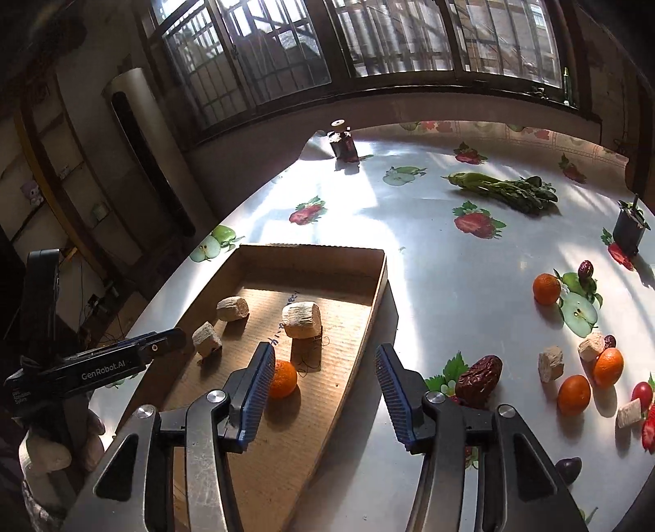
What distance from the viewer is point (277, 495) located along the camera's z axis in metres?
0.139

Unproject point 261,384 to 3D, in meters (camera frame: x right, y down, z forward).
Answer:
(-0.024, 0.039, 0.089)

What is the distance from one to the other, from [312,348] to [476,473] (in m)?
0.180

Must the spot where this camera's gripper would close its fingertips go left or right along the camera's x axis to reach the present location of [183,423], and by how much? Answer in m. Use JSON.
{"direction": "left", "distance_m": 0.045}

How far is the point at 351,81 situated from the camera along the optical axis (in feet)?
3.317

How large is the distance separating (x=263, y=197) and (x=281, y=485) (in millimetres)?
480

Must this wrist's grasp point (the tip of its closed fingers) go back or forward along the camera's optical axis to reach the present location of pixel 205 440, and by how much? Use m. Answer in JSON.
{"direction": "back", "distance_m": 0.076}

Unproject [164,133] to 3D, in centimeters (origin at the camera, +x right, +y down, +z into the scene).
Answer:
(-115.8, -108.8, 132.2)

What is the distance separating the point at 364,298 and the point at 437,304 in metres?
0.074

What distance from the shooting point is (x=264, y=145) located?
4.524ft

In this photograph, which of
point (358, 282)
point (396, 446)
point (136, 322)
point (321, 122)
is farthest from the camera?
point (321, 122)

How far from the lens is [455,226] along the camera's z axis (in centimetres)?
29.0

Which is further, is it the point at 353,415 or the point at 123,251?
the point at 123,251

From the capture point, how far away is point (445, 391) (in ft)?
0.546

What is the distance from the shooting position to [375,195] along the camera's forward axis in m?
0.395

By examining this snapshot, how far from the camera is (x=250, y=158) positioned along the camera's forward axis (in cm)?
149.4

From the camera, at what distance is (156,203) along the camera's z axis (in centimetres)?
151.6

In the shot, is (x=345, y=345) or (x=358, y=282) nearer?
(x=345, y=345)

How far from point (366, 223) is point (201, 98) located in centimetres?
206.5

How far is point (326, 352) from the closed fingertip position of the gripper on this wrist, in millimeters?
95

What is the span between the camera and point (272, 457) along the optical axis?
16.2 centimetres

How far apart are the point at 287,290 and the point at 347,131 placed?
0.454m

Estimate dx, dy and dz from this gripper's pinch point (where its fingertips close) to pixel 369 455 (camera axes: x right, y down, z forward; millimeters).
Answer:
(33, 90, 22)

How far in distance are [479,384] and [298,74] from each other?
170.0cm

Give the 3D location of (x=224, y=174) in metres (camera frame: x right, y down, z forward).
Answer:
(-0.751, -0.818, 1.671)

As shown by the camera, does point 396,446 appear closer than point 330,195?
Yes

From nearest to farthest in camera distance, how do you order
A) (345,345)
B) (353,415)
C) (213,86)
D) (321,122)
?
(353,415) < (345,345) < (321,122) < (213,86)
